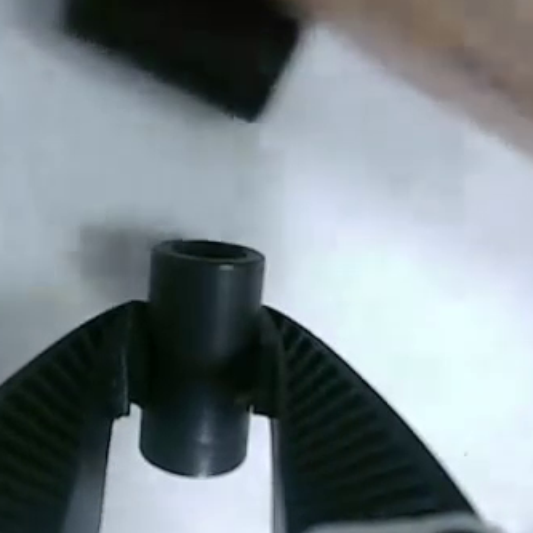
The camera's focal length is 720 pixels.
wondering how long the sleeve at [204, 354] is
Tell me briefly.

4.0 cm, roughly.

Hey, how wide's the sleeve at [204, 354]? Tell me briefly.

Looks like 1.8 cm.

